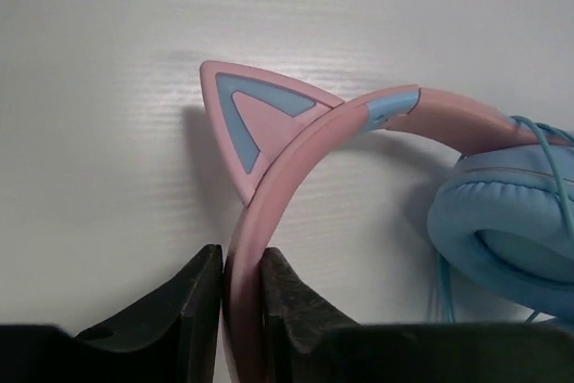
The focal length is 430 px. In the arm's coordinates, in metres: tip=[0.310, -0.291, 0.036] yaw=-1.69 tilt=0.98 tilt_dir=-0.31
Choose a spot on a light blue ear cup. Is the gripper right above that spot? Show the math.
Light blue ear cup: at (496, 224)
Going straight down, the gripper lands at: (240, 254)
Gap right in the image ≈ 0.091 m
Gap up in the image ≈ 0.010 m
Image right, in the arm's axes = (cos(yaw), sin(yaw)) = (cos(-1.69), sin(-1.69)) = (-0.119, -0.993)
Image up, in the arm's axes = (-sin(yaw), cos(yaw)) = (0.993, -0.119)
Move = gap right × image right + gap up × image up = 0.091 × (-0.119, -0.993) + 0.010 × (0.993, -0.119) = (-0.001, -0.092) m
Goal = tip + move = (0.310, -0.291) + (-0.001, -0.092) = (0.309, -0.383) m
Distance to move = √((-0.001)² + (-0.092)²) = 0.092 m
Lined up (within 0.02 m)? 0.092 ≥ 0.02, so no
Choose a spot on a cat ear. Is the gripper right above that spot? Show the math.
Cat ear: at (259, 109)
Going straight down, the gripper lands at: (240, 254)
Gap right in the image ≈ 0.005 m
Gap up in the image ≈ 0.050 m
Image right, in the arm's axes = (cos(yaw), sin(yaw)) = (cos(-1.69), sin(-1.69)) = (-0.119, -0.993)
Image up, in the arm's axes = (-sin(yaw), cos(yaw)) = (0.993, -0.119)
Move = gap right × image right + gap up × image up = 0.005 × (-0.119, -0.993) + 0.050 × (0.993, -0.119) = (0.049, -0.011) m
Goal = tip + move = (0.310, -0.291) + (0.049, -0.011) = (0.359, -0.302) m
Distance to move = √(0.049² + (-0.011)²) = 0.050 m
Lined up (within 0.02 m)? 0.050 ≥ 0.02, so no
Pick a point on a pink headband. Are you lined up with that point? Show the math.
Pink headband: at (277, 125)
Going straight down, the gripper lands at: (240, 254)
Gap right in the image ≈ 0.011 m
Gap up in the image ≈ 0.045 m
Image right, in the arm's axes = (cos(yaw), sin(yaw)) = (cos(-1.69), sin(-1.69)) = (-0.119, -0.993)
Image up, in the arm's axes = (-sin(yaw), cos(yaw)) = (0.993, -0.119)
Move = gap right × image right + gap up × image up = 0.011 × (-0.119, -0.993) + 0.045 × (0.993, -0.119) = (0.043, -0.016) m
Goal = tip + move = (0.310, -0.291) + (0.043, -0.016) = (0.353, -0.307) m
Distance to move = √(0.043² + (-0.016)²) = 0.046 m
Lined up (within 0.02 m)? 0.046 ≥ 0.02, so no
